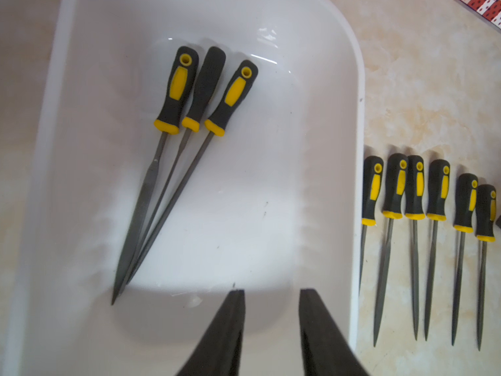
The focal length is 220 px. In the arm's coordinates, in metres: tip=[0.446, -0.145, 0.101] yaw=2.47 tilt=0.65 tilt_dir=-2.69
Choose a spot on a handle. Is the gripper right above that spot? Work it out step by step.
Handle: pixel (187, 57)
Where the gripper would land: (236, 255)
Gap right in the image: about -0.041 m
Gap up in the image: about 0.139 m
Image right, in the arm's axes = (cos(yaw), sin(yaw)) = (cos(2.47), sin(2.47)) = (-0.783, 0.622)
Image up, in the arm's axes = (-sin(yaw), cos(yaw)) = (-0.622, -0.783)
Move = gap right * image right + gap up * image up = -0.041 * (-0.783, 0.622) + 0.139 * (-0.622, -0.783) = (-0.054, -0.134) m
New position = tip + move = (0.446, -0.145) + (-0.054, -0.134) = (0.392, -0.279) m
Length of the move = sqrt((-0.054)^2 + (-0.134)^2) = 0.144 m
Lined up (within 0.02 m)? 0.144 >= 0.02, so no
